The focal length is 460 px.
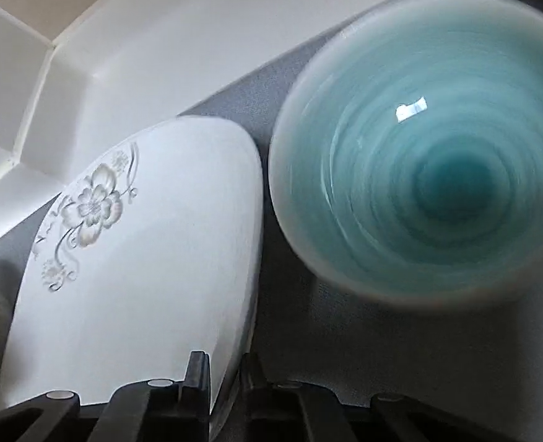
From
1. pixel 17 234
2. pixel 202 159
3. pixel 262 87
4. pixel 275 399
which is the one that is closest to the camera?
pixel 275 399

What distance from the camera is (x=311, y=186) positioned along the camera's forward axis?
6.96 inches

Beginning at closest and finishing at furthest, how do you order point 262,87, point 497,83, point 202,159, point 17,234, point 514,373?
point 514,373, point 497,83, point 202,159, point 262,87, point 17,234

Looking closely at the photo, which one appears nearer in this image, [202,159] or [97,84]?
[202,159]

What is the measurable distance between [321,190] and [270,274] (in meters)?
0.05

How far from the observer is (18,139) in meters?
0.36

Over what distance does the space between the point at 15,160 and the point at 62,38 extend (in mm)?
146

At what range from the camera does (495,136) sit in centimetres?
17.0

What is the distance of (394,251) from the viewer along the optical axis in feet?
0.58

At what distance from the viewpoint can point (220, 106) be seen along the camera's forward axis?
0.934 ft

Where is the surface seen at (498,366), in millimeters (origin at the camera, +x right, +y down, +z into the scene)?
(81, 49, 143)

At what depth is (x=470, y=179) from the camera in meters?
0.17

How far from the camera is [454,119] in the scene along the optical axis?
181 millimetres

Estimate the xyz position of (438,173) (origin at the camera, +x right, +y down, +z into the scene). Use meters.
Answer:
(0.070, -0.020, 0.184)

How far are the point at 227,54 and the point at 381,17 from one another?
16.3 centimetres

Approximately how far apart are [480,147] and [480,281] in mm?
79

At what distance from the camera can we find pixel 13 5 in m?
0.37

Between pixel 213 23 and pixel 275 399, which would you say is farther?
pixel 213 23

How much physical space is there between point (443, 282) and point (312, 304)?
0.257 ft

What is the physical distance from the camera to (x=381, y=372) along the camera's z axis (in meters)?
0.17

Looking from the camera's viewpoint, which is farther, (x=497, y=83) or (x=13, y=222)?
(x=13, y=222)

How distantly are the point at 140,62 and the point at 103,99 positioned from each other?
52mm

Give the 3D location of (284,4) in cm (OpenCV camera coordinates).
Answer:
(1.2, -15.3, 30.1)
